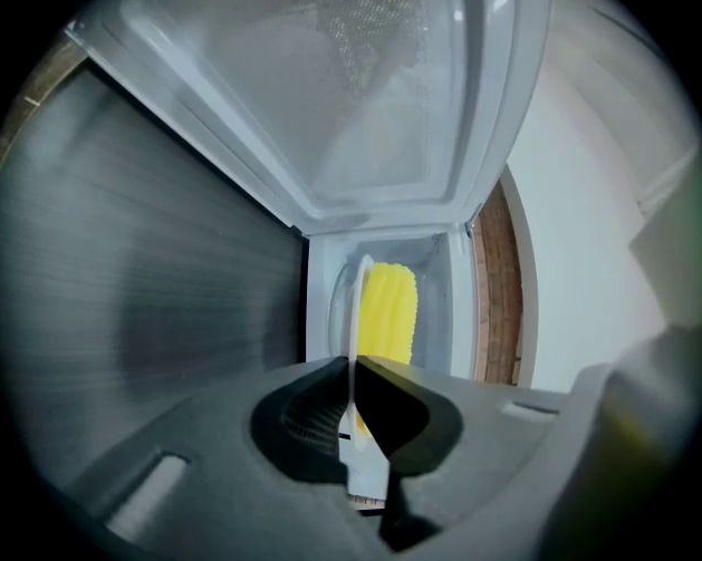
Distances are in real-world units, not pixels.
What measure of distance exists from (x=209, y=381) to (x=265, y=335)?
8.4 cm

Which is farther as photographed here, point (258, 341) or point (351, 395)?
point (258, 341)

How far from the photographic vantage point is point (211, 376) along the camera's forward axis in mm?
119

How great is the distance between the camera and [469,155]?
3.79 inches

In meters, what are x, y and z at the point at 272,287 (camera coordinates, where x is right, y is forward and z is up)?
(-0.101, 0.207, -0.009)

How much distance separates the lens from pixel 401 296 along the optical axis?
0.433 feet

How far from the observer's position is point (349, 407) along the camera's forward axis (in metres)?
0.101

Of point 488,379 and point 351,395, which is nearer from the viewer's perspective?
point 351,395

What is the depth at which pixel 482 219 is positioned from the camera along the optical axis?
601 mm

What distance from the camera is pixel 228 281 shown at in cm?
14.6

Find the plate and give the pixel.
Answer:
(355,329)

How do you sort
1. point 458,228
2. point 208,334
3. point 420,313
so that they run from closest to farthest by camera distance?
point 208,334
point 458,228
point 420,313

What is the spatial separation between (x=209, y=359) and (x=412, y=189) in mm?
256

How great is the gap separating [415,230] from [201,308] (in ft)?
0.841

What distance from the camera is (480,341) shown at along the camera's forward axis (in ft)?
1.842

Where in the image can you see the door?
(330, 117)

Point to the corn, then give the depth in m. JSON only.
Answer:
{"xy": [388, 312], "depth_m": 0.128}

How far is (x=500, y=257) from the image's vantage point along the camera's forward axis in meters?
0.565

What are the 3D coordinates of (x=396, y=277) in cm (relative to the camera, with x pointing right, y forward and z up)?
(3.8, 13.5, 0.3)

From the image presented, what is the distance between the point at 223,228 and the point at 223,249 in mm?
21
